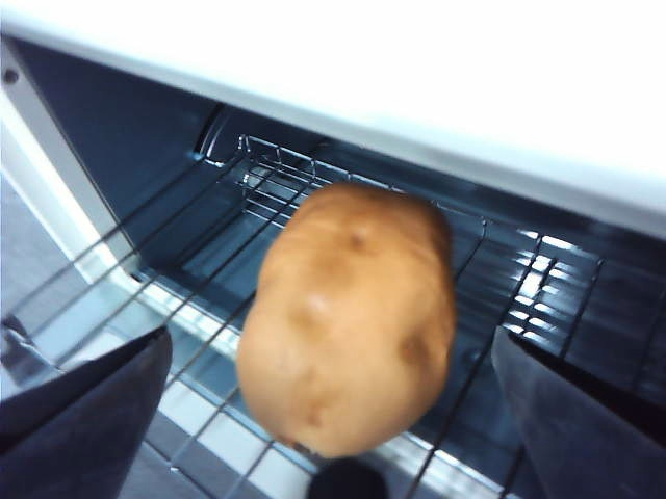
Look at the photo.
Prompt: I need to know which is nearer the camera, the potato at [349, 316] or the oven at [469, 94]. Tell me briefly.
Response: Closer: the oven

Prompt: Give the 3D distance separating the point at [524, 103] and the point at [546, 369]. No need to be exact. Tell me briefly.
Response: Roughly 5 centimetres.

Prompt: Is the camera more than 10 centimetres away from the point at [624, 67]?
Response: No

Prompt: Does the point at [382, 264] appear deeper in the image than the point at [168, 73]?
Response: Yes

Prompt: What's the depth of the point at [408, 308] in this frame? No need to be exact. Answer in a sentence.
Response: It's 12 centimetres away.

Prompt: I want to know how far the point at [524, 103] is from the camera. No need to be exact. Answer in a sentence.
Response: That's 7 centimetres.

